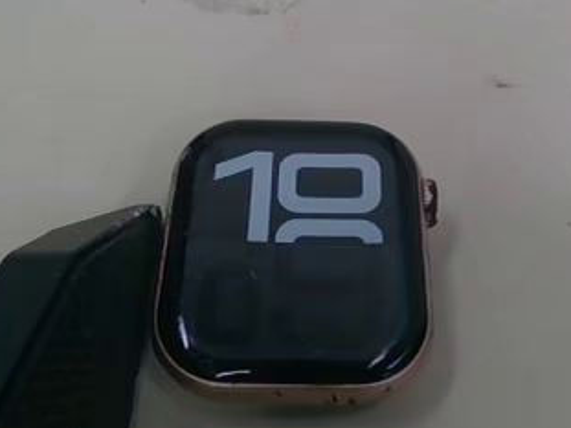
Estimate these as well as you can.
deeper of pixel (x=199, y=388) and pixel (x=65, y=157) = pixel (x=65, y=157)
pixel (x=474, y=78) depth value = 13.0 cm
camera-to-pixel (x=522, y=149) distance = 12.0 cm
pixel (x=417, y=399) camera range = 10.1 cm
